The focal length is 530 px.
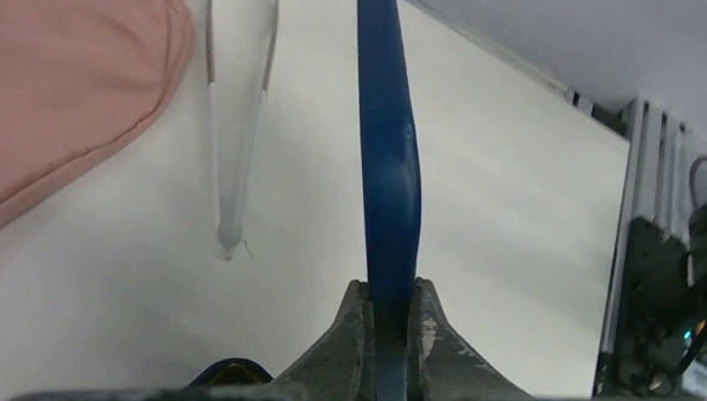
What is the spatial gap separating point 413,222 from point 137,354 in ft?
0.942

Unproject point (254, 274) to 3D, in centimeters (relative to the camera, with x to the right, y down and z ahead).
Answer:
(-7.1, 5.4, 38.7)

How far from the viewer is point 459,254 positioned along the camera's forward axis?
0.452 metres

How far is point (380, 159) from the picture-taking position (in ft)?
0.344

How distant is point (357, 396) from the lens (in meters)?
0.069

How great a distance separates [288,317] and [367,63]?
28.7cm

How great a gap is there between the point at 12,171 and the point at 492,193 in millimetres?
380

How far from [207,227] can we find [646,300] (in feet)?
1.285

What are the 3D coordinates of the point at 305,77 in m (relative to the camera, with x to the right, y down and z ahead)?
(-0.043, -0.114, 0.499)

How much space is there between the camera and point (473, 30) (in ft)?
2.218

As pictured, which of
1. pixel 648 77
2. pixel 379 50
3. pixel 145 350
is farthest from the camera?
pixel 648 77

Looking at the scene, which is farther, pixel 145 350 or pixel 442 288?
pixel 442 288

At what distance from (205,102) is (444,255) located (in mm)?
237

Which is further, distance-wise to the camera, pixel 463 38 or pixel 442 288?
pixel 463 38

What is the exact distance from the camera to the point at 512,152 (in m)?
0.538

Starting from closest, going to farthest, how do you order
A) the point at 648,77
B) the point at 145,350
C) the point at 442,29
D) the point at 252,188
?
the point at 145,350, the point at 252,188, the point at 442,29, the point at 648,77

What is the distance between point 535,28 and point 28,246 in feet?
1.947

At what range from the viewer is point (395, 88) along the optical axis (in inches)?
4.46

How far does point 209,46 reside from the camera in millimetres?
470

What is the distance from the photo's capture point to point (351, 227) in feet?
1.417

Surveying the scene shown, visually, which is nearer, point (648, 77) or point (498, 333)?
point (498, 333)

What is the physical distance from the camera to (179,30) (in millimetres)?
447

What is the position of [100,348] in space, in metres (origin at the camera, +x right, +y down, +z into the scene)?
(-0.155, 0.091, 0.334)
